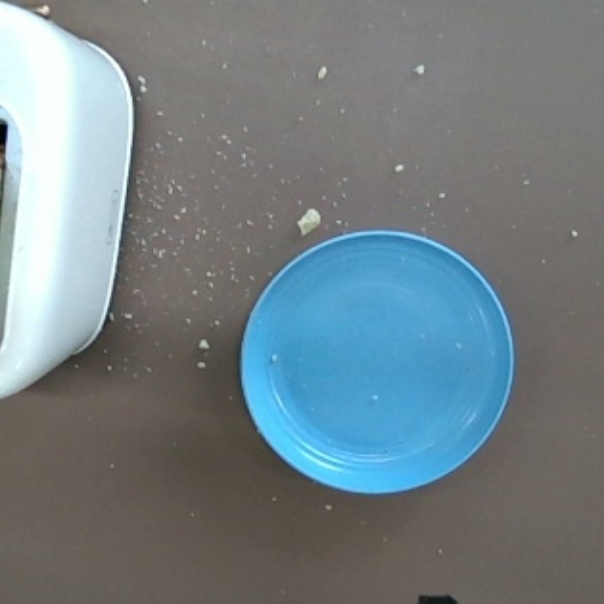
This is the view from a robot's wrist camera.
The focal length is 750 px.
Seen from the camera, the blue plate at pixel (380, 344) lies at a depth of 55.8cm.
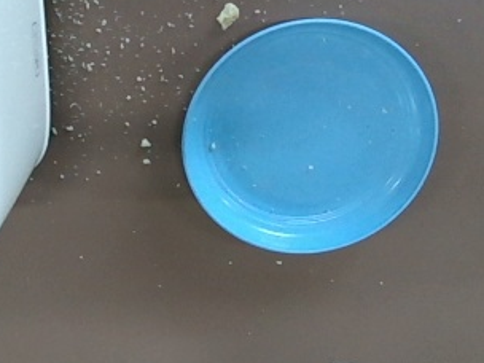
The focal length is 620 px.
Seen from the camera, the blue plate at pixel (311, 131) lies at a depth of 49.4cm.
